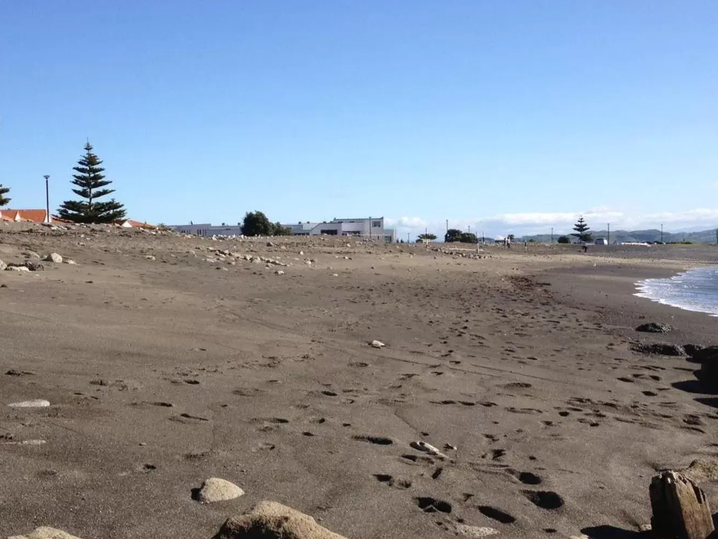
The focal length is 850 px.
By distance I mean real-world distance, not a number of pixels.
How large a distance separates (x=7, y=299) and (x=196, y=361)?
3928 millimetres

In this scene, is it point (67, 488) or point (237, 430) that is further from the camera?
point (237, 430)

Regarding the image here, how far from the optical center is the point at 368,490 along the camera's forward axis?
208 inches

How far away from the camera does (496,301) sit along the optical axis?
2058 cm

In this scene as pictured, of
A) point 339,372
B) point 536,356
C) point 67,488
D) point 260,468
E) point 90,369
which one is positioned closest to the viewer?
point 67,488

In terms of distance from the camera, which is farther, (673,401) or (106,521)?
(673,401)

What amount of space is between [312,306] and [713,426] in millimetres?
8823

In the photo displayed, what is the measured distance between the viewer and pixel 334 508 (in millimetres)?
4918

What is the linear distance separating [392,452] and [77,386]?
9.41ft

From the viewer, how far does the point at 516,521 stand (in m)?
5.04

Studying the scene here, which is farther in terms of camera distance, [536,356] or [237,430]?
[536,356]

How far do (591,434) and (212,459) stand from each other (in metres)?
3.53

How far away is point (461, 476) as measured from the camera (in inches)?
229

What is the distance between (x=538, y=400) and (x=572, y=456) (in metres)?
2.18

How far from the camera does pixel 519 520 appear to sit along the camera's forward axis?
5.06 metres

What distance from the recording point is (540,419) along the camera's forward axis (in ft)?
25.9

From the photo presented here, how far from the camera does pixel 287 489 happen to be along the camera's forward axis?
16.9 ft

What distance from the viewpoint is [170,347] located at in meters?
9.55

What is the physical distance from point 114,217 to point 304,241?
99.3ft

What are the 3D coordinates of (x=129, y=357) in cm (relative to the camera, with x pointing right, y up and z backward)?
(-237, -91, -867)

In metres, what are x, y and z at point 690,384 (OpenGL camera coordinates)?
(4.05, -1.41, -10.32)

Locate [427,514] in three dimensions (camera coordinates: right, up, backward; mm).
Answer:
(409, -1455, -4969)

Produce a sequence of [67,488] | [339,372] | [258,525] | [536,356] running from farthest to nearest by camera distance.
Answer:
[536,356]
[339,372]
[67,488]
[258,525]
